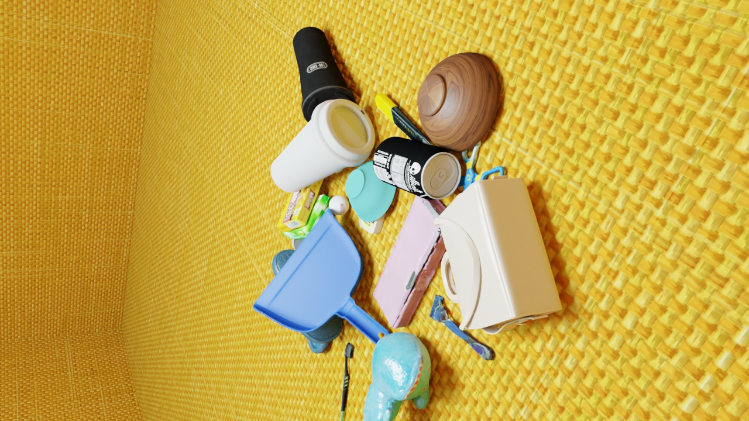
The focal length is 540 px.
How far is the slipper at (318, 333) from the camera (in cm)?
110.8
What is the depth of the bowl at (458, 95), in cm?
78.5
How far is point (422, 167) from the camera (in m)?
0.798
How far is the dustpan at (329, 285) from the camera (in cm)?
101.8
